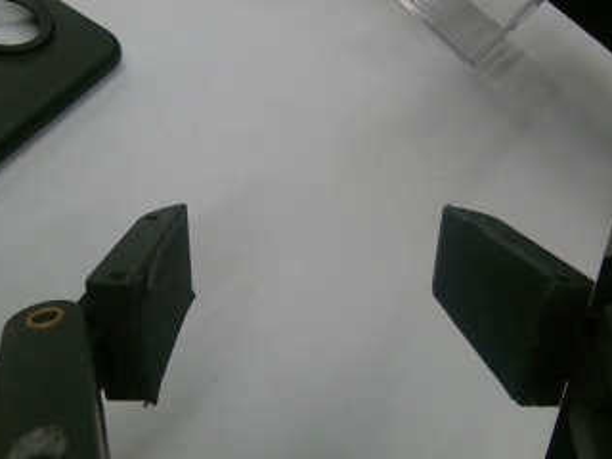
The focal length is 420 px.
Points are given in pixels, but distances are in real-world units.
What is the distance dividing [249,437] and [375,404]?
5.6 centimetres

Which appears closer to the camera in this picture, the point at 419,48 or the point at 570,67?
the point at 419,48

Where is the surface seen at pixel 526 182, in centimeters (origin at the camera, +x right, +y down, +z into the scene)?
(15.1, -3.2, 29.8)

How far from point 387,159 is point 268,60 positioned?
0.09m

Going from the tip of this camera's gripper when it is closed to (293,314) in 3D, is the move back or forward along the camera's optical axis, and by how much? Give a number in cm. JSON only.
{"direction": "forward", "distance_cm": 6.5}

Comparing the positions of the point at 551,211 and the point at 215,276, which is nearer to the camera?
the point at 215,276

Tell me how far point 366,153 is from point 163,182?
119 mm

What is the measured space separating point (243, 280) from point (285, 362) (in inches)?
1.48

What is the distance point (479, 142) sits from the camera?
0.974 ft

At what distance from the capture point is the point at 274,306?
6.89 inches

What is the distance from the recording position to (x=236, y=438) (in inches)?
5.71

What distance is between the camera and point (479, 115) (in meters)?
0.31

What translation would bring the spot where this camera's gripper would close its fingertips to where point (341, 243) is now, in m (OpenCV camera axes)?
(0.016, 0.005, 0.093)

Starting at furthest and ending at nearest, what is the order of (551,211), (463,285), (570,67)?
(570,67)
(551,211)
(463,285)

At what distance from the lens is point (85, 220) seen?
15.7 centimetres

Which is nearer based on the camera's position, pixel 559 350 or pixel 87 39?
pixel 559 350

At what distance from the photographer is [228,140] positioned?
0.675 feet

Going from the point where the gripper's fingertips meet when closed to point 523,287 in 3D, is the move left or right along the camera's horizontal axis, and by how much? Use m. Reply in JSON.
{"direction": "right", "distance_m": 0.040}

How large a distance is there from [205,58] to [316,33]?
0.09 meters

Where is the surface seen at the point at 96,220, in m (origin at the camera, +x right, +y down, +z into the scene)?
(-0.083, -0.003, 0.159)

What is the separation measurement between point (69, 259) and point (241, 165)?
8.9cm

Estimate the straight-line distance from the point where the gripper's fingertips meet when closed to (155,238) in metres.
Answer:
0.04

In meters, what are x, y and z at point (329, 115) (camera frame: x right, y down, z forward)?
(0.014, -0.067, 0.245)

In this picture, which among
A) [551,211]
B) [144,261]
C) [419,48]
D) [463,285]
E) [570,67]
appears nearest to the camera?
[144,261]

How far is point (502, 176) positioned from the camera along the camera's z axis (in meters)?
0.29

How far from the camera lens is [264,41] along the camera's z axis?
25.4 centimetres

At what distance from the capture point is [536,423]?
207mm
